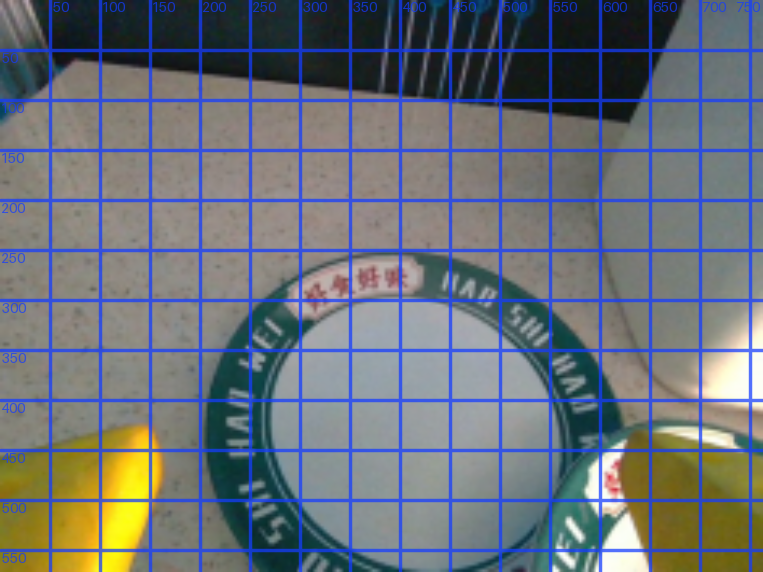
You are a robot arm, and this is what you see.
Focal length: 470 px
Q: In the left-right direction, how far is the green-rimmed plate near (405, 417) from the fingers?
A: Around 0.8 cm to the right.
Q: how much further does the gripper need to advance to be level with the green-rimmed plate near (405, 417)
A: About 9.5 cm, forward only.
